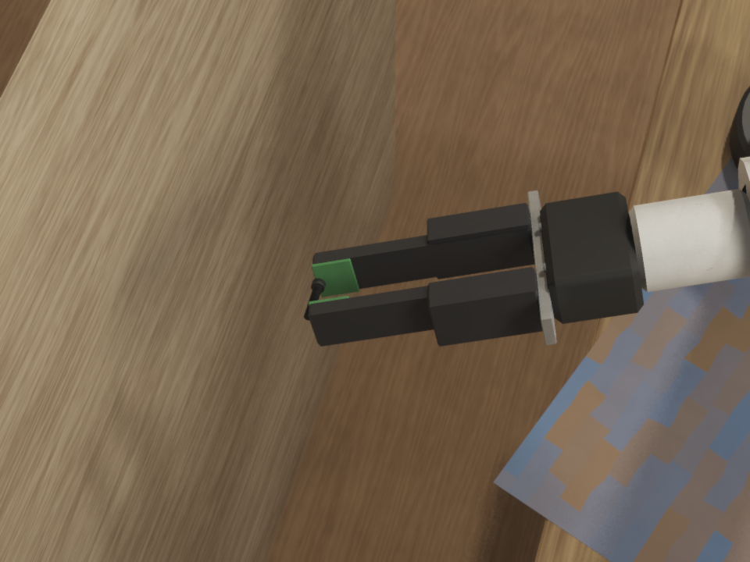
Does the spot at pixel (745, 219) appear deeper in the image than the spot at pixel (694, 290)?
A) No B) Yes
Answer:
A)
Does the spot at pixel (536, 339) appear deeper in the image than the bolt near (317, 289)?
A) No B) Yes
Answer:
B)
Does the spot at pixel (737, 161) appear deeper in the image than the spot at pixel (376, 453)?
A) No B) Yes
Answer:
A)
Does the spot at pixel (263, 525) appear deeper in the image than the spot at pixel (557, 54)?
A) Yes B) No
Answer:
B)
